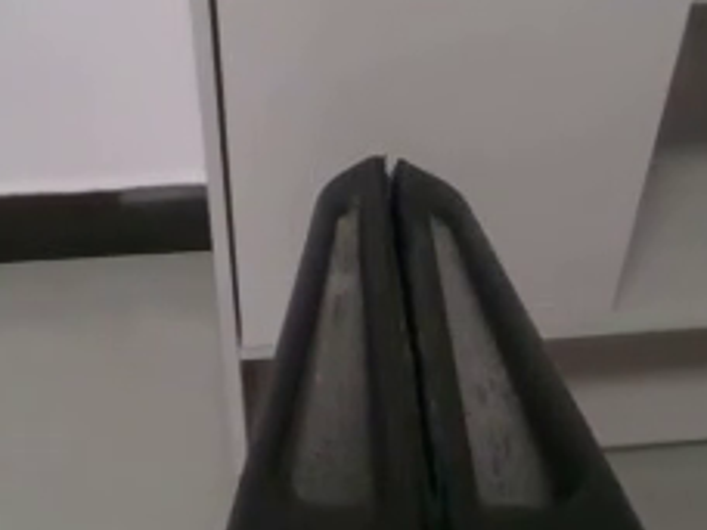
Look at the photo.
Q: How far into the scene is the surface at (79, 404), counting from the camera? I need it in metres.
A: 0.621 m
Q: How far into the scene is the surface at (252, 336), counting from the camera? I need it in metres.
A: 0.505 m
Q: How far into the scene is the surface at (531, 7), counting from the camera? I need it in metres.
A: 0.403 m
